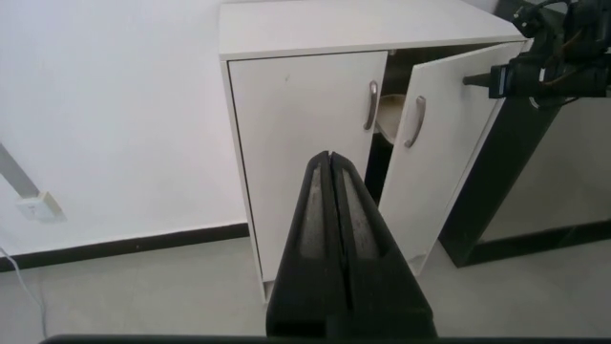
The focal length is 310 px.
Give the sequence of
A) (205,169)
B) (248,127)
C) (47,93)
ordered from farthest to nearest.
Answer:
(205,169) → (47,93) → (248,127)

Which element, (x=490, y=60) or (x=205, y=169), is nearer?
(x=490, y=60)

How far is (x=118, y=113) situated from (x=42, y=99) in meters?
0.172

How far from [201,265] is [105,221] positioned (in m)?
0.370

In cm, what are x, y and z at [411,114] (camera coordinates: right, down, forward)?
(21.2, -12.2, 61.6)

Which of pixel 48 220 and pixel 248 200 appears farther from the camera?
pixel 48 220

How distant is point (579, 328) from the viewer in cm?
105.5

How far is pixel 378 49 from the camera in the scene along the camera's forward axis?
1.705 ft

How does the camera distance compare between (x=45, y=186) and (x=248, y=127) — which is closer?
(x=248, y=127)

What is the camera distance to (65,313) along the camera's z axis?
1051 millimetres

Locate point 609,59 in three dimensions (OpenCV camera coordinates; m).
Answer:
(0.385, -0.146, 0.390)

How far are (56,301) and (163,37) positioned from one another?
3.269ft

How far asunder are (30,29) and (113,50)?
0.522 ft

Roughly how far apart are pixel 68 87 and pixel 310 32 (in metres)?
0.646

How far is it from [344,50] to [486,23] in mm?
344

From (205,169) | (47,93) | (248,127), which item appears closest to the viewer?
(248,127)

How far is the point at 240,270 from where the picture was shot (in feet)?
3.832

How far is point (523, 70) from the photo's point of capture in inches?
18.09

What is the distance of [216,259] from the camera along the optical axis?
1194 mm

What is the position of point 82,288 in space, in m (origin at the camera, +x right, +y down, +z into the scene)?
(-0.801, 0.405, 1.110)

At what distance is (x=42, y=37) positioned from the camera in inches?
27.27

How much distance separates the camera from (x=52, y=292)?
1.098m

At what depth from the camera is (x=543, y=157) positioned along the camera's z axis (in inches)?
32.91
